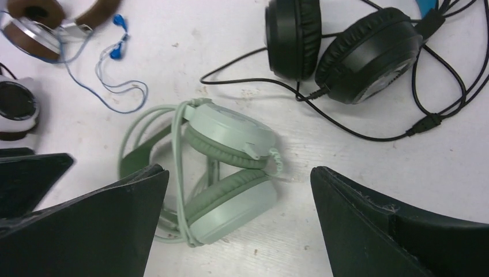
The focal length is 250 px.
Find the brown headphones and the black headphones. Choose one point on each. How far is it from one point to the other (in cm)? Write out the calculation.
Brown headphones: pixel (38, 14), depth ≈ 44.4 cm
Black headphones: pixel (371, 54), depth ≈ 21.6 cm
Difference across the image ≈ 50.1 cm
Depth difference = 44.4 - 21.6 = 22.8 cm
Total distance = √(difference across the image² + depth difference²) = √(50.1² + 22.8²) = 55.0 cm
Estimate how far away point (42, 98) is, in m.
0.47
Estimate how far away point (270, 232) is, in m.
0.31
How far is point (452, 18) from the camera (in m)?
0.29
